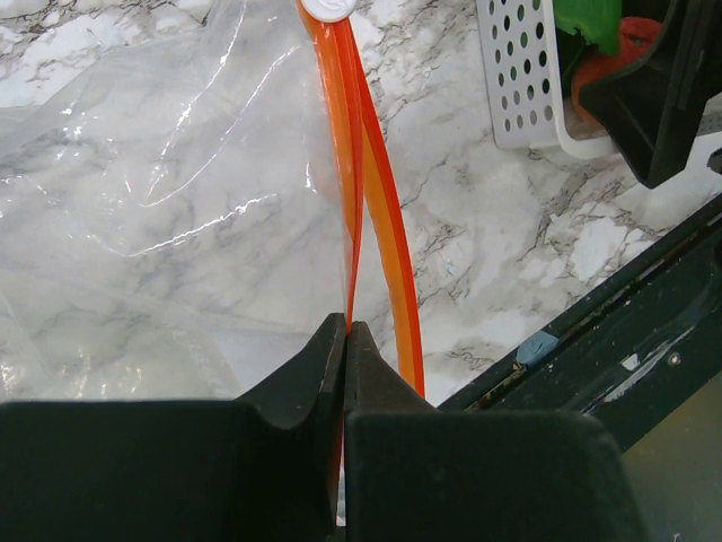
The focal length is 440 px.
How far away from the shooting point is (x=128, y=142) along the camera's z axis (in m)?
0.26

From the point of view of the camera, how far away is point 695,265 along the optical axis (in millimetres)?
387

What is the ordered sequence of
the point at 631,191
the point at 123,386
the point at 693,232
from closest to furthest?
the point at 123,386, the point at 631,191, the point at 693,232

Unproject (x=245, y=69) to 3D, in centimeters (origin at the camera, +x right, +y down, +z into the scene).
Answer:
(-7.4, -12.9, 27.3)

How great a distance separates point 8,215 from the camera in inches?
9.99

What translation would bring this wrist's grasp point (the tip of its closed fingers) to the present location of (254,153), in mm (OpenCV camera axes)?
(-64, -98, 133)

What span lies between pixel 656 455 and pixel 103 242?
0.49m

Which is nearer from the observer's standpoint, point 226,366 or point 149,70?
point 149,70

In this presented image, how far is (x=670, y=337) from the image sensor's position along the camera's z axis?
39.0cm

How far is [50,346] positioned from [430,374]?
256mm

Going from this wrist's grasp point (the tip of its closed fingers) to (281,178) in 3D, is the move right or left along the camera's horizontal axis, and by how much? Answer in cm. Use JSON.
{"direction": "left", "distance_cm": 4.8}

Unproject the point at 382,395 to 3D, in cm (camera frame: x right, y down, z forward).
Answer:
(0.4, 2.2, 8.2)

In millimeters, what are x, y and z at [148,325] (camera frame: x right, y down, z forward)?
(-139, 32, 282)

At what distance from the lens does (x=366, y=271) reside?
1.024 feet

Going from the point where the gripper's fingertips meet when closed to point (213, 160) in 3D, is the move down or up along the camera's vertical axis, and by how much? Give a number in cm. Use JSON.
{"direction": "up", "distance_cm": 9.1}

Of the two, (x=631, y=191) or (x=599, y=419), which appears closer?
(x=631, y=191)

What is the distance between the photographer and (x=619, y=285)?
37.2cm

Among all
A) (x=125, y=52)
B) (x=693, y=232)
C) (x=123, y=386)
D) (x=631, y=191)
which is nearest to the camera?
(x=125, y=52)

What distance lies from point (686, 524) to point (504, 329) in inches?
11.79

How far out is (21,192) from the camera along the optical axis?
25.4 cm

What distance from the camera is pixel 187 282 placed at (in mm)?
284

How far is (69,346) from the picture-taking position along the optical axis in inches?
10.74

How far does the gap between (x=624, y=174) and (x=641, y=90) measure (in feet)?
0.52

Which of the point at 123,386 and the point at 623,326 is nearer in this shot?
the point at 123,386

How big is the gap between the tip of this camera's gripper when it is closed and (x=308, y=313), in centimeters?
16.1

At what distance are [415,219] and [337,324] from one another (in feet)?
0.64
